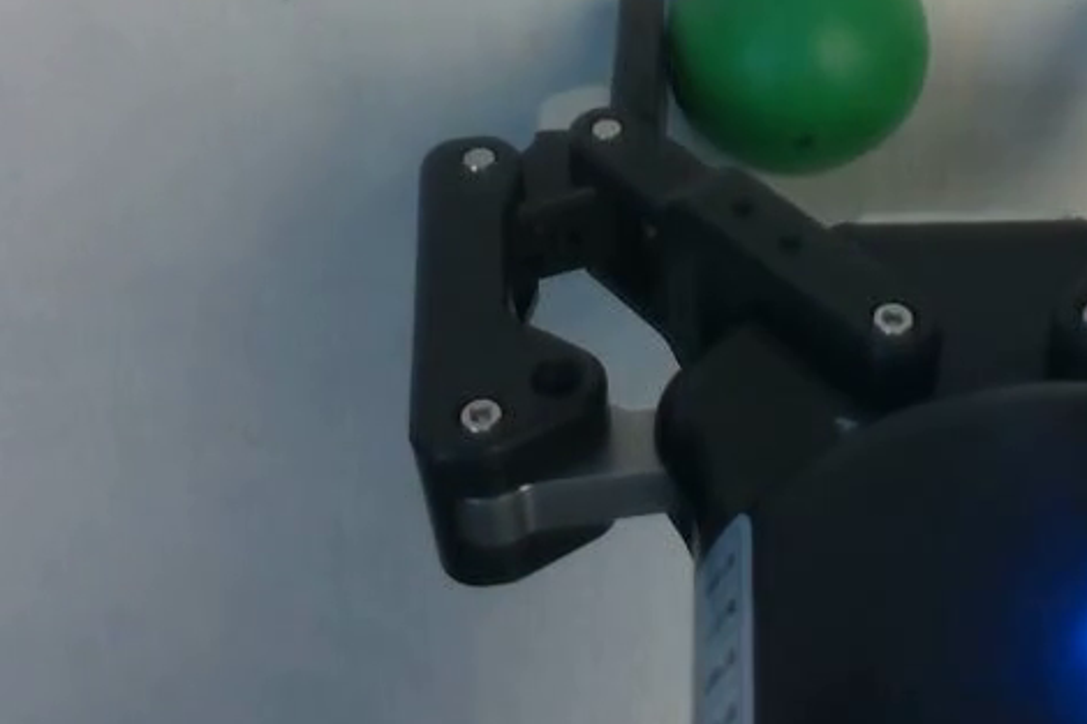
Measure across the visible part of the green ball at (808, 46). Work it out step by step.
Physical size: about 4.1 cm
Endpoints: (671, 46), (928, 46)
Size in the image = 928 - 671 = 257 px
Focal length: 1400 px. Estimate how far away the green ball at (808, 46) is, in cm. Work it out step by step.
Depth = focal length * physical size / size in the image = 1400 * 4.1 / 257 = 22.3 cm
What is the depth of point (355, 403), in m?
0.30
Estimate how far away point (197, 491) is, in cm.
30.7
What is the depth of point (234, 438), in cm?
30.0
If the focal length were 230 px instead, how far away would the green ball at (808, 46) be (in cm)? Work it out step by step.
Depth = focal length * physical size / size in the image = 230 * 4.1 / 257 = 3.7 cm
